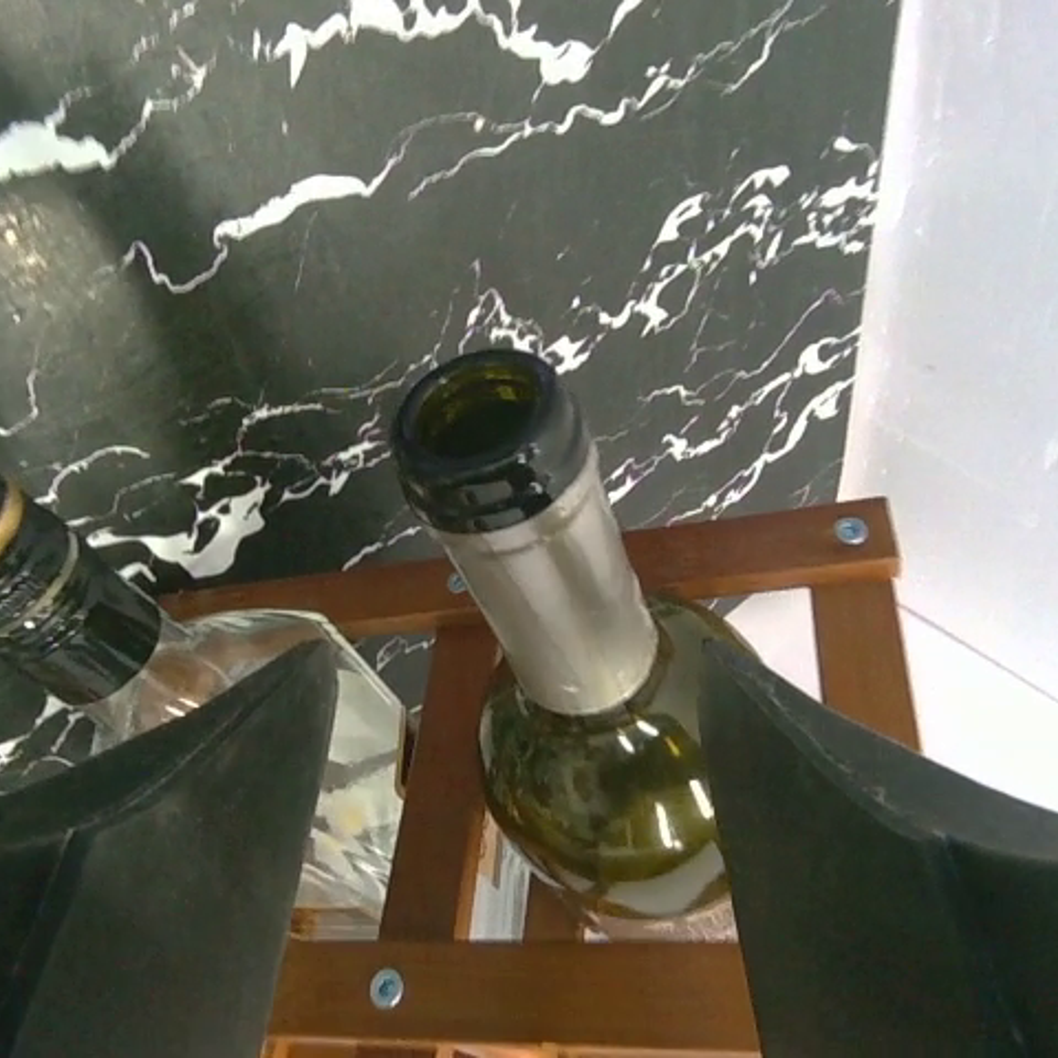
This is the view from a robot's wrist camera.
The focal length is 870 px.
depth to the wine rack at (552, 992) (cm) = 17
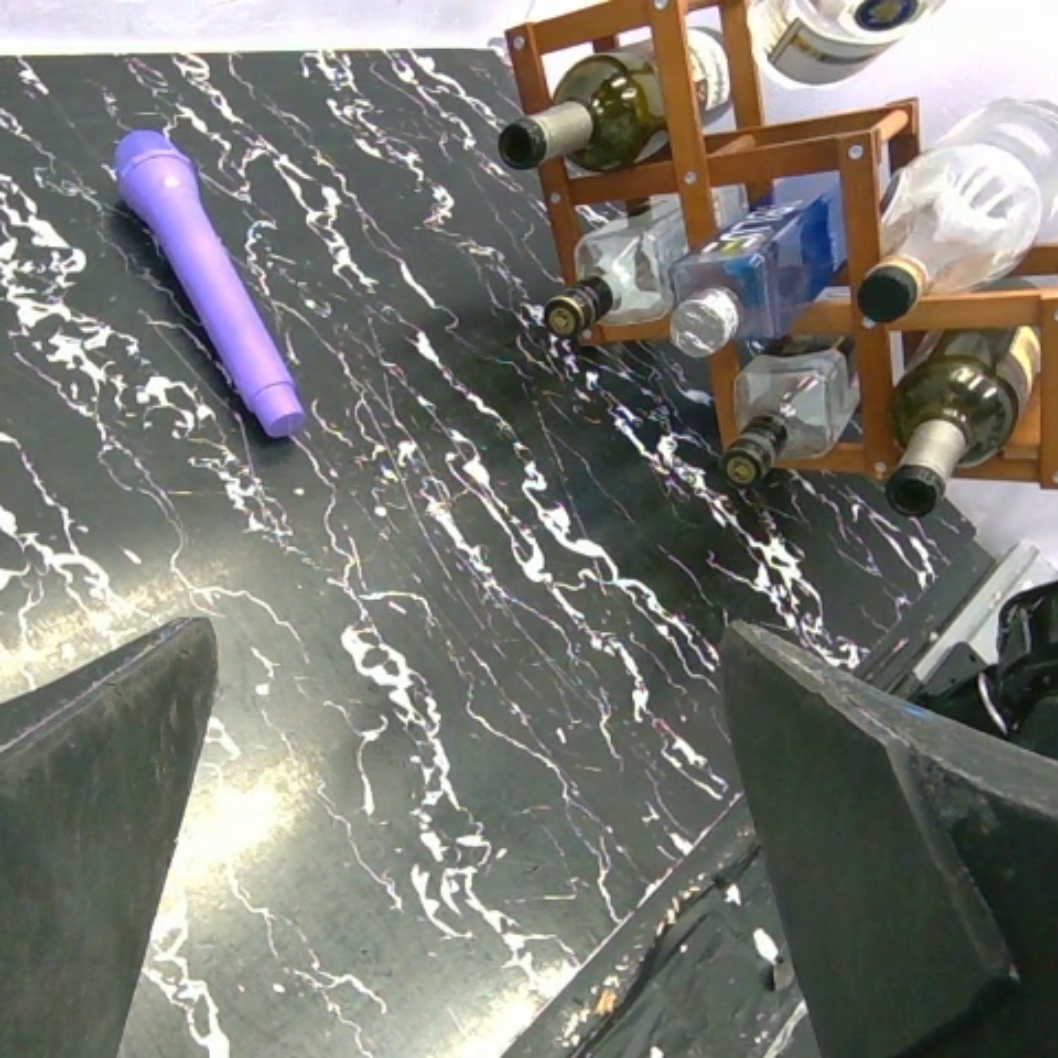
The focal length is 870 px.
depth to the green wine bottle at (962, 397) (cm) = 52
